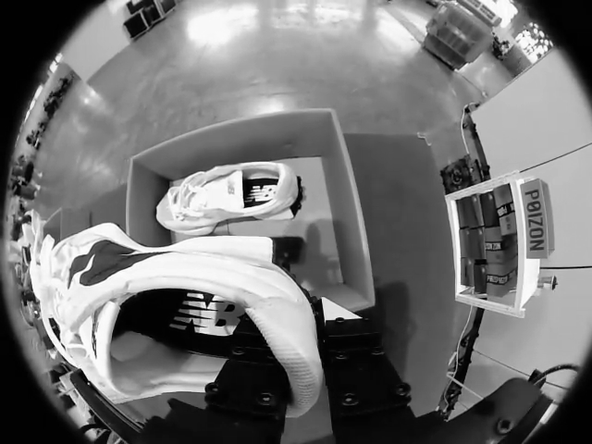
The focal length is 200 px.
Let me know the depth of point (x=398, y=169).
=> Approx. 16.5 in.
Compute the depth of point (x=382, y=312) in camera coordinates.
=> Approx. 14.9 in.
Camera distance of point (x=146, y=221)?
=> Approx. 10.6 in.
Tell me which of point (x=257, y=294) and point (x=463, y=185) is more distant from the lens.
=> Point (x=463, y=185).
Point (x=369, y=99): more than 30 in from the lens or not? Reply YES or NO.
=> YES.
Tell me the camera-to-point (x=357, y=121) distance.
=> Approx. 51.2 in.
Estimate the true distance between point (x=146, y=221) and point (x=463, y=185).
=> Approx. 65.5 in.
